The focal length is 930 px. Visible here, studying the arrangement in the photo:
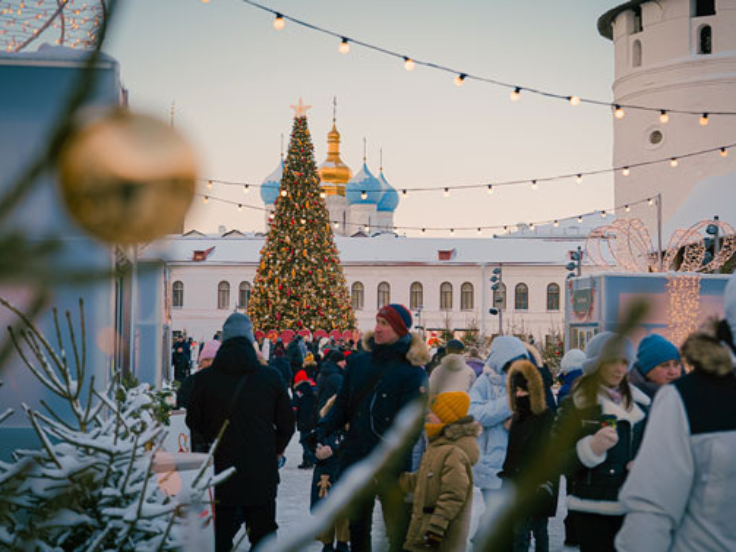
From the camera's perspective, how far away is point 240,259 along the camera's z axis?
2209 inches

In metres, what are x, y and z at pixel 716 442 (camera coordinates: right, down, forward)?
(0.90, 0.43, 2.38)

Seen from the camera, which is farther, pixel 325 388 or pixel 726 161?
pixel 726 161

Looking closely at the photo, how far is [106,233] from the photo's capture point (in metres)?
0.66

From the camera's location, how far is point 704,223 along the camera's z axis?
60.6ft

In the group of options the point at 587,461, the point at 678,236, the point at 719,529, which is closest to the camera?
the point at 719,529

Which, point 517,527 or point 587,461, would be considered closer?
point 517,527

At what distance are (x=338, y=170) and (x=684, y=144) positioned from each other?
102ft

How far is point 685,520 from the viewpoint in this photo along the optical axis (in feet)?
8.04

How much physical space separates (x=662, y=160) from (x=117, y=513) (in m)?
37.2

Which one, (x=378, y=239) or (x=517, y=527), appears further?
(x=378, y=239)

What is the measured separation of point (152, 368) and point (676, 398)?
721 centimetres

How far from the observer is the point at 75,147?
594mm

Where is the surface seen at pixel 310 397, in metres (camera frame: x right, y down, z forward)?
(-0.69, 1.47, 11.22)

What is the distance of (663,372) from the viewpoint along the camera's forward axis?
15.7ft

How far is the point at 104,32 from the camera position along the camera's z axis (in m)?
0.56

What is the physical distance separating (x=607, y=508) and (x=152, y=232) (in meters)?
3.81

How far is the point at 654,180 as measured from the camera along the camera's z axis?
38.6 m

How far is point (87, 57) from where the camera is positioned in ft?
1.78

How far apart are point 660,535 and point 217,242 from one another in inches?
2227

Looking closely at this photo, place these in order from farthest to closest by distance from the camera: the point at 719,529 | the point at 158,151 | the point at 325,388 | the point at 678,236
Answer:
the point at 678,236, the point at 325,388, the point at 719,529, the point at 158,151

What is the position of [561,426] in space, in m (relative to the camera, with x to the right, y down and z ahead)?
(0.16, 0.12, 0.76)

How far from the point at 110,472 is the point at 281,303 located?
31.3 metres
